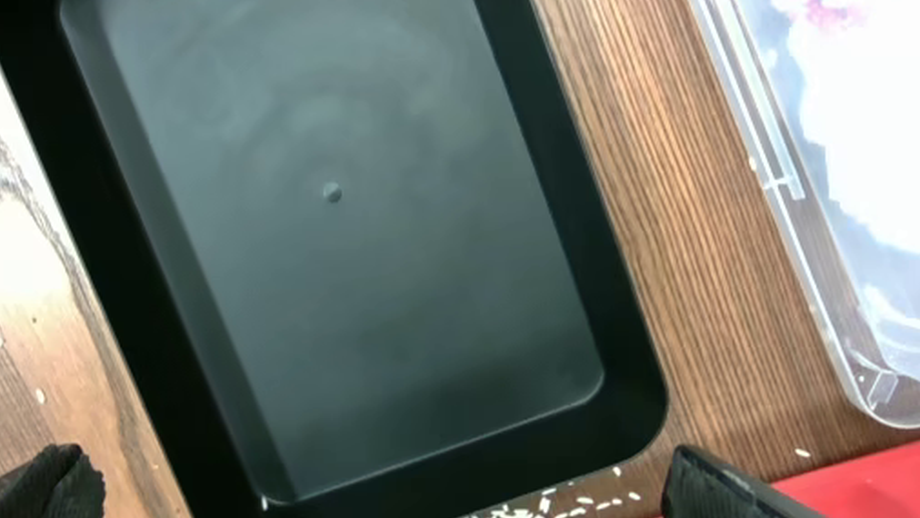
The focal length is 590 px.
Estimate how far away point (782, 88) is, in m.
0.236
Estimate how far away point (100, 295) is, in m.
0.229
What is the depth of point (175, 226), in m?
0.260
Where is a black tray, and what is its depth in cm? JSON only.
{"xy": [359, 277], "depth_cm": 25.9}
